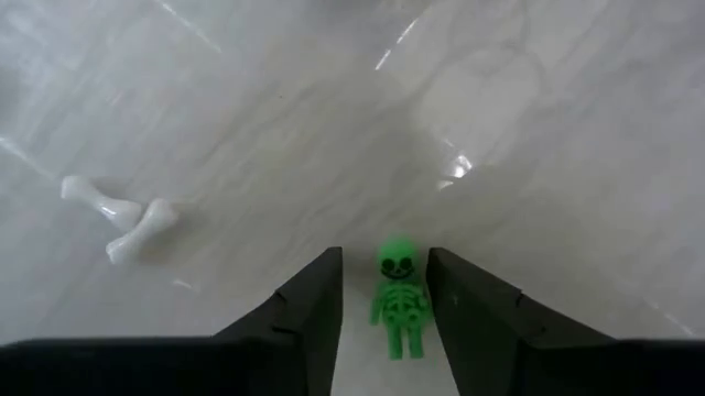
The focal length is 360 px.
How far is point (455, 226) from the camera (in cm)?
10.3
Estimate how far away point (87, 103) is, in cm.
10.8
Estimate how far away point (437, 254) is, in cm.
10.0
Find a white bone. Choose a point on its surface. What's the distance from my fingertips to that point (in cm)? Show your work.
Where the fingertips would meet: pixel (388, 263), depth ~ 11.0 cm
White bone: pixel (121, 210), depth ~ 11.0 cm
Ahead = object depth - fingertip depth = 11.0 - 11.0 = 0.0 cm
Right of the fingertips ~ -8.3 cm
Down from the fingertips ~ -1.6 cm
Straight-line distance = sqrt(ahead**2 + right**2 + down**2) = sqrt(0.0**2 + (-8.3)**2 + (-1.6)**2) = 8.5 cm
